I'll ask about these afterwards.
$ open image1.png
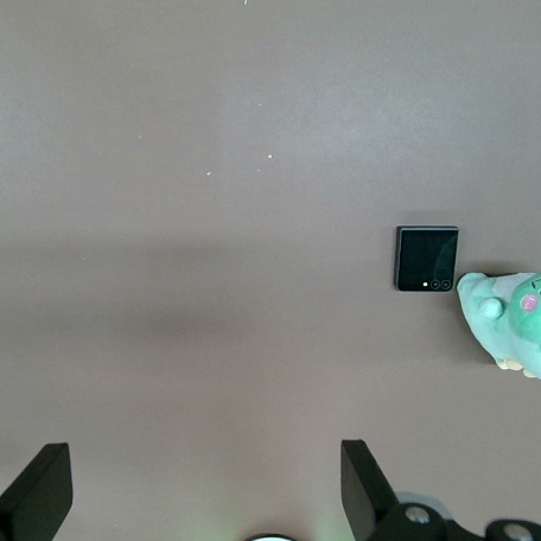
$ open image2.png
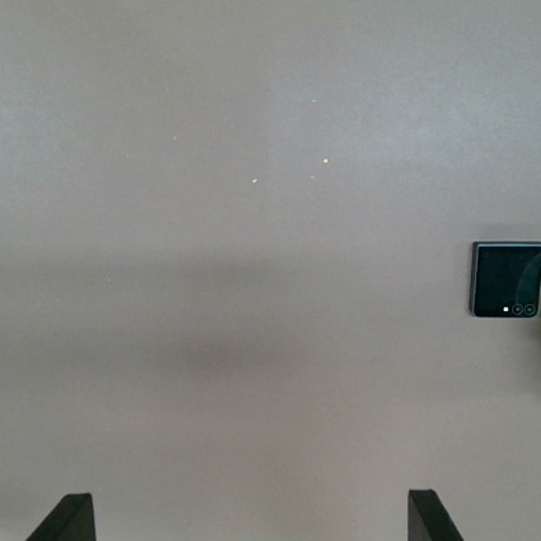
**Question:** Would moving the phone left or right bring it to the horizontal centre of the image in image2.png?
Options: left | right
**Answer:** left

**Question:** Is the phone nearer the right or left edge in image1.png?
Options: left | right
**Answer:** right

